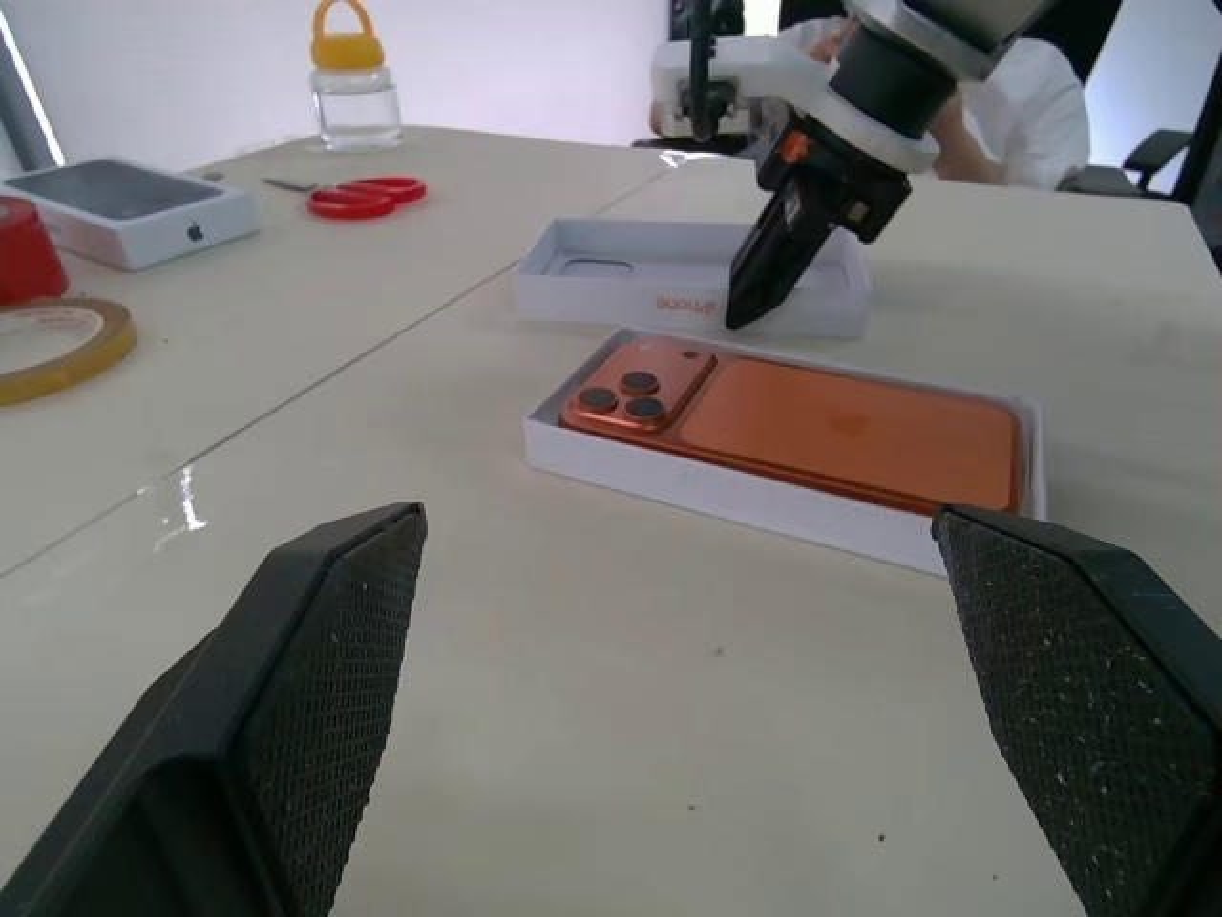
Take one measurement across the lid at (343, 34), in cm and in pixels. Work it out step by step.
Physical size ≈ 5.4 cm
Endpoints: (314, 34), (375, 34)
Size in pixels = 375 − 314 = 61 px
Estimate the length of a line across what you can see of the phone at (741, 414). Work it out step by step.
Physical size ≈ 16.0 cm
Endpoints: (580, 383), (1022, 469)
Size in pixels = √((1022 − 580)² + (469 − 383)²) = 450 px
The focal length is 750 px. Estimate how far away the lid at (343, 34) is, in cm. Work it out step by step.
Distance = focal length × physical size ÷ size in pixels = 750 × 5.4 ÷ 61 = 66.4 cm
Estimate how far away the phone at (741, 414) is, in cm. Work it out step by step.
Distance = focal length × physical size ÷ size in pixels = 750 × 16.0 ÷ 450 = 26.7 cm
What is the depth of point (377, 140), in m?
0.73
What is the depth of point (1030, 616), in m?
0.08
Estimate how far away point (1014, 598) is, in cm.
8.3
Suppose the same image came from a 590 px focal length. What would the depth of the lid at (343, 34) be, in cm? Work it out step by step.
Distance = focal length × physical size ÷ size in pixels = 590 × 5.4 ÷ 61 = 52.2 cm
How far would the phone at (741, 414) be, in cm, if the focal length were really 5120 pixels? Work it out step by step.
Distance = focal length × physical size ÷ size in pixels = 5120 × 16.0 ÷ 450 = 182.0 cm
